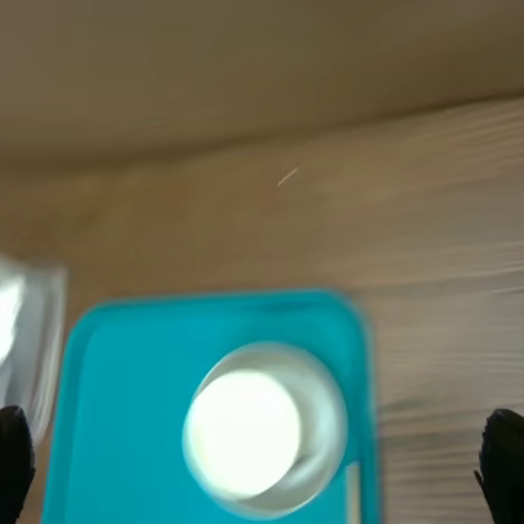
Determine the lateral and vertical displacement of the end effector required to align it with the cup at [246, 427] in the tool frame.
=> 0.3 in left and 6.3 in down
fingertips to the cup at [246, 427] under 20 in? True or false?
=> true
